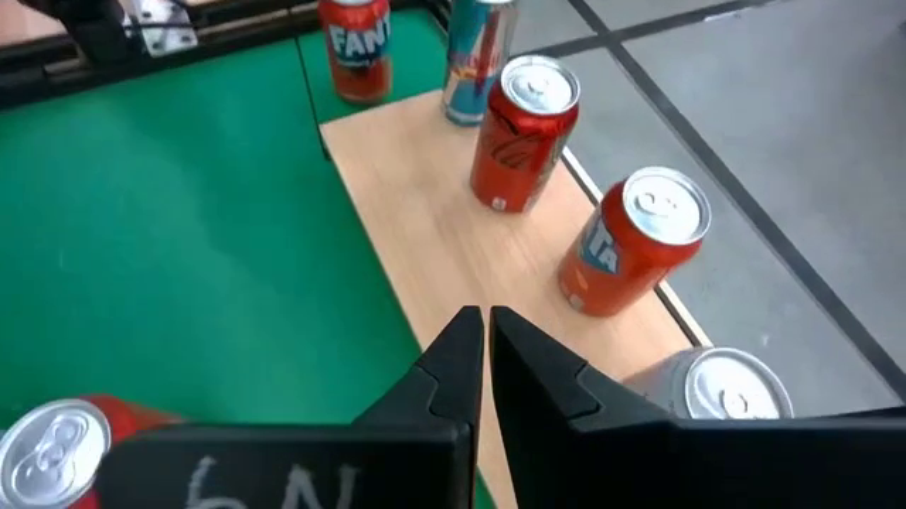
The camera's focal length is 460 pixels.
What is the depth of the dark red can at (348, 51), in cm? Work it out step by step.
Physical size ≈ 5.8 cm
Edge pixels: (327, 52), (386, 50)
Size in the image = √((386 - 327)² + (52 - 50)²) = 59 px
Distance from the camera = focal length · physical size / size in the image = 460 · 5.8 / 59 = 45.2 cm
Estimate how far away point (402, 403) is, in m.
0.063
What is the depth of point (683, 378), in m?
0.229
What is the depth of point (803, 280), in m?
1.407
